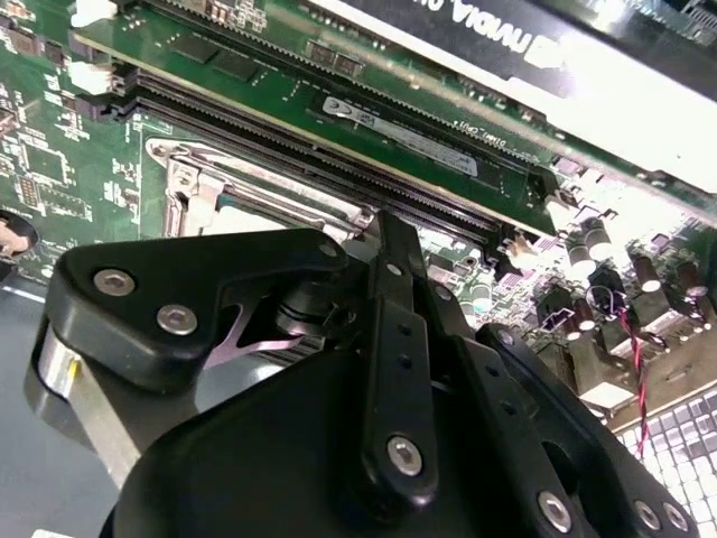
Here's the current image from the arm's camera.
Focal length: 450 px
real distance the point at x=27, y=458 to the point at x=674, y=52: 9.9 inches
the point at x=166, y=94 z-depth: 5.8 inches
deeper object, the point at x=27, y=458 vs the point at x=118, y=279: The point at x=27, y=458
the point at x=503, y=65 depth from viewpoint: 2.4 inches
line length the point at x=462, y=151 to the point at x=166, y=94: 3.9 inches
